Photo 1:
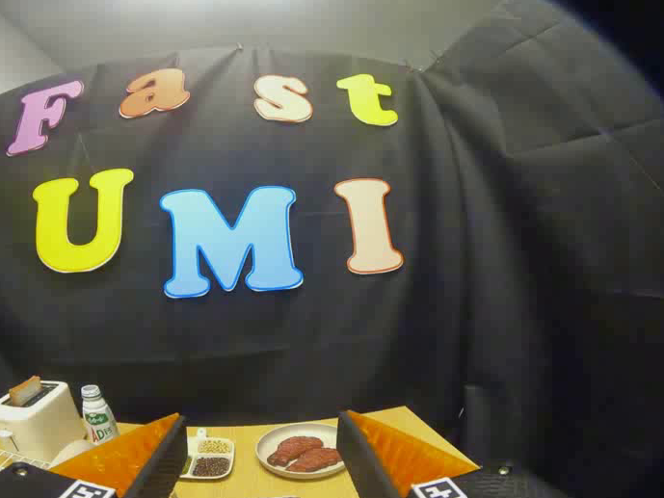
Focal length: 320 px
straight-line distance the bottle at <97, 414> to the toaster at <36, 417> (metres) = 0.122
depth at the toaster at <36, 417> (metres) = 0.265
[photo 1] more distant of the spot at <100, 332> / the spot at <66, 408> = spot at <100, 332>
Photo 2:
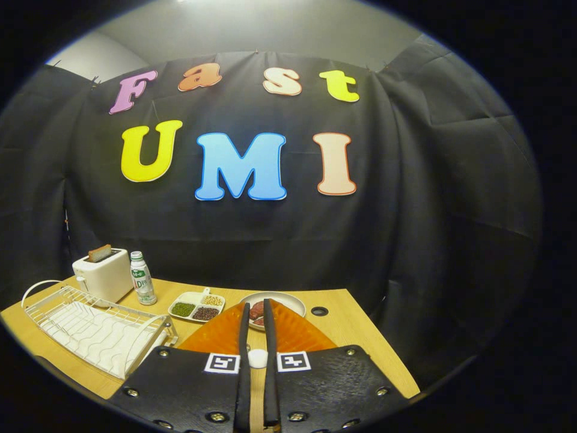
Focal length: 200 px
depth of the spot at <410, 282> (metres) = 0.683
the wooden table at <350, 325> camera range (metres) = 0.451
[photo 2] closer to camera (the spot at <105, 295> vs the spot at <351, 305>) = spot at <105, 295>
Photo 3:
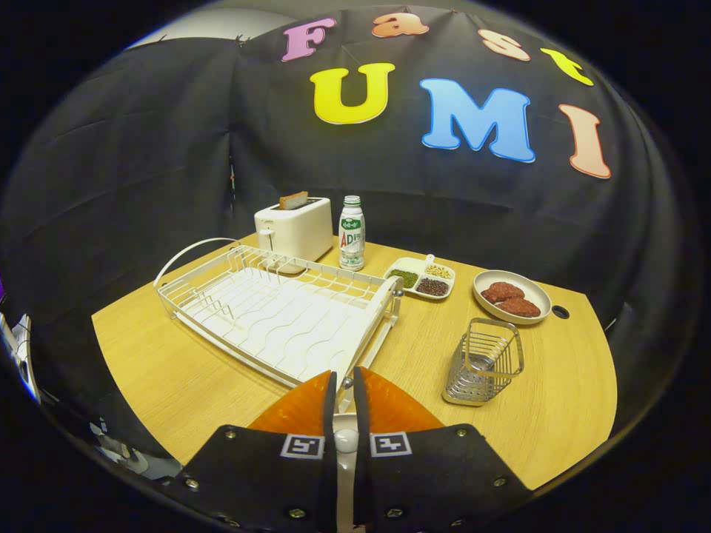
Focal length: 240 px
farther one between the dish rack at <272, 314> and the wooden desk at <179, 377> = dish rack
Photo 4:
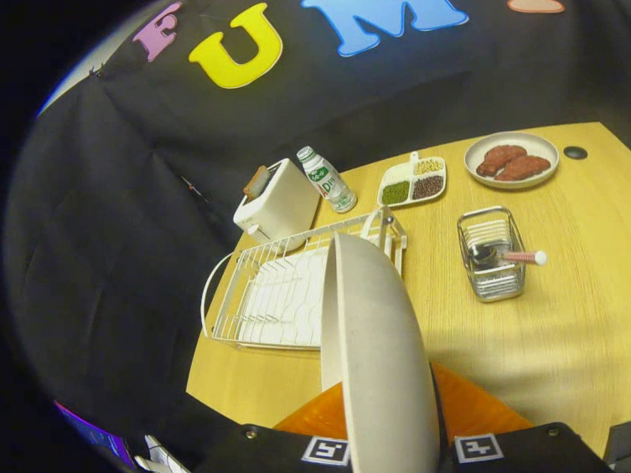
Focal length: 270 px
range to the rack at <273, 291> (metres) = 0.603
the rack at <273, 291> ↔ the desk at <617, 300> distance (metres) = 0.633
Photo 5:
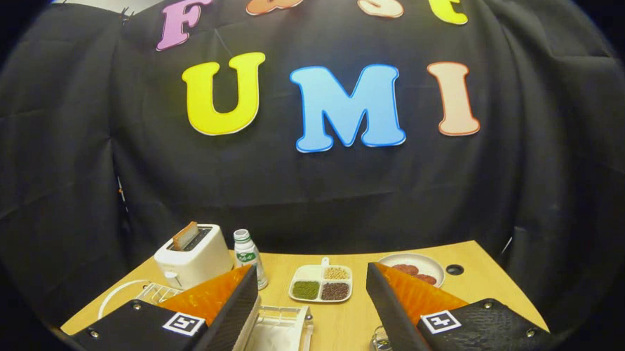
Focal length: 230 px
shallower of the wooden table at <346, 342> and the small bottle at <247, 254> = wooden table
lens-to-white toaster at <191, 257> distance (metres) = 0.419
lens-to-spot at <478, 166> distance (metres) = 0.654
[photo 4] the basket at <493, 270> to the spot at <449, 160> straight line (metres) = 0.409
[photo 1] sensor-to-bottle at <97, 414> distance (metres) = 0.352
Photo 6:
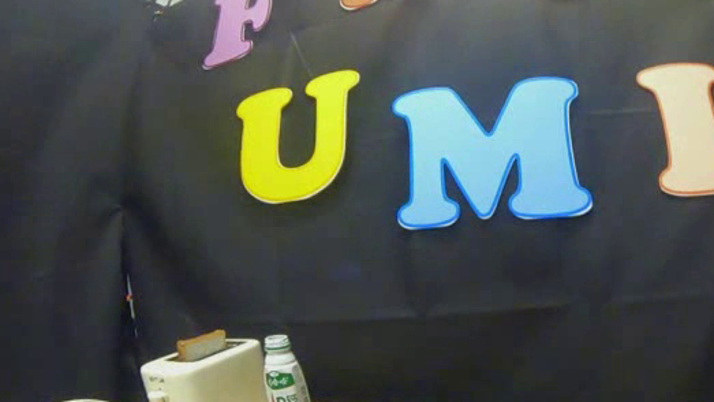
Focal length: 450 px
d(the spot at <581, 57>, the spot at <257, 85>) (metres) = 0.693
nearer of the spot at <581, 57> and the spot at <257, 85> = spot at <581, 57>
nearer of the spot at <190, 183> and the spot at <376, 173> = spot at <376, 173>
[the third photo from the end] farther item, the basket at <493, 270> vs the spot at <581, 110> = spot at <581, 110>
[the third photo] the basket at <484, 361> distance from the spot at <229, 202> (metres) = 1.066
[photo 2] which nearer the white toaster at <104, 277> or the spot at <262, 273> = white toaster at <104, 277>
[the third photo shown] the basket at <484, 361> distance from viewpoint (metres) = 0.292
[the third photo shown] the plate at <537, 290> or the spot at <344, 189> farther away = spot at <344, 189>
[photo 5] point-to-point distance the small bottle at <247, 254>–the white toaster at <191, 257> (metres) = 0.131
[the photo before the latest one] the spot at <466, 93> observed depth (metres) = 0.610
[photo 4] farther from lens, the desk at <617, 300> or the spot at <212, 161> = spot at <212, 161>
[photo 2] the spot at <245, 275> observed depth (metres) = 0.728
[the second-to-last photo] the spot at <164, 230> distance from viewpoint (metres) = 0.758
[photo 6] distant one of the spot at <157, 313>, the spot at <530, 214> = spot at <157, 313>
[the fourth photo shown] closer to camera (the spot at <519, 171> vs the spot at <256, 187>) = spot at <519, 171>
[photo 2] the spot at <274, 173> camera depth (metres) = 0.717
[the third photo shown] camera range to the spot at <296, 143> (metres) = 0.734
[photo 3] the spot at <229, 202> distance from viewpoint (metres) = 0.912
